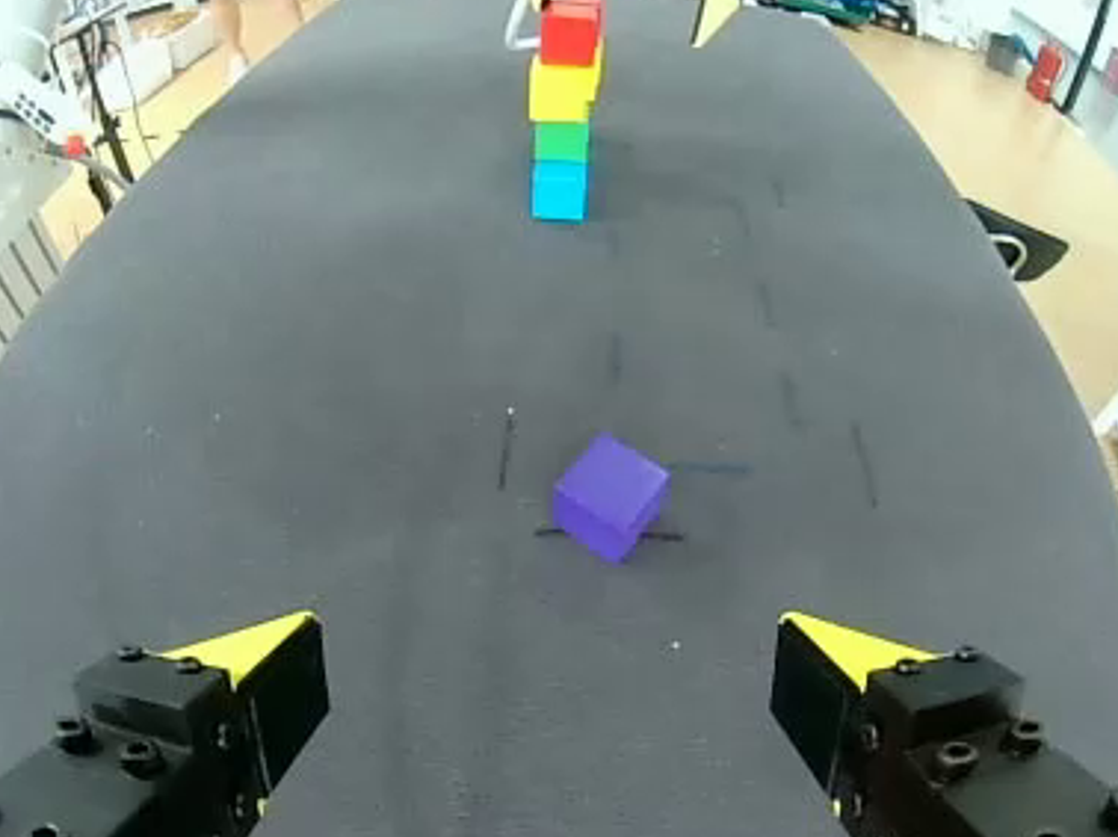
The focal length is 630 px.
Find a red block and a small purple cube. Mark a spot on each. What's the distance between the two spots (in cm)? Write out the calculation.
Red block: pixel (575, 13), depth ≈ 28.8 cm
Small purple cube: pixel (607, 492), depth ≈ 21.3 cm
Offset in the image plane ≈ 24.1 cm
Depth offset = 28.8 - 21.3 = 7.5 cm
Total distance = sqrt(offset in the image plane^2 + depth offset^2) = sqrt(24.1^2 + 7.5^2) = 25.2 cm
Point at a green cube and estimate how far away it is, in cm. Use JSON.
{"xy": [563, 143], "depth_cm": 32.9}
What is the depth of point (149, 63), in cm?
229.8
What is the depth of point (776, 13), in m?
0.707
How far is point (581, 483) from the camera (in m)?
0.215
